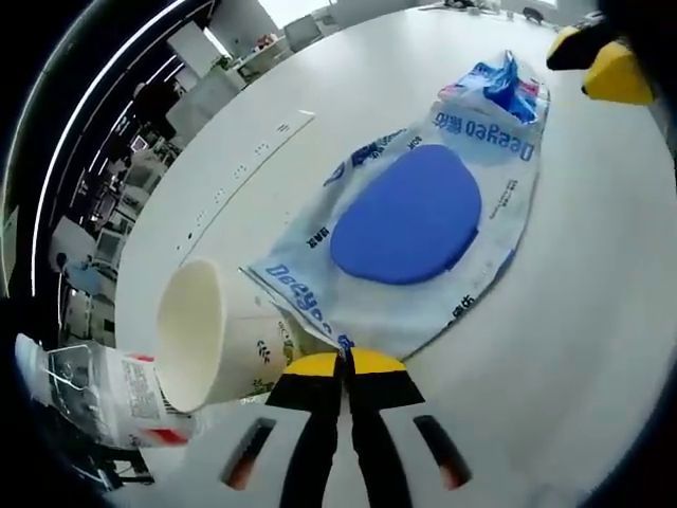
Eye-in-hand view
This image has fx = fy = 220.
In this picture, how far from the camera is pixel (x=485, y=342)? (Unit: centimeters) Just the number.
9.5
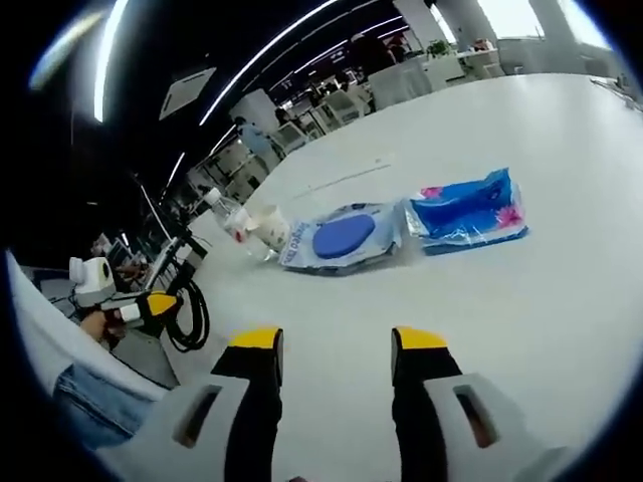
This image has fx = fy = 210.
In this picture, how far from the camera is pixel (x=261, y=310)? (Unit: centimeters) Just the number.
31.5
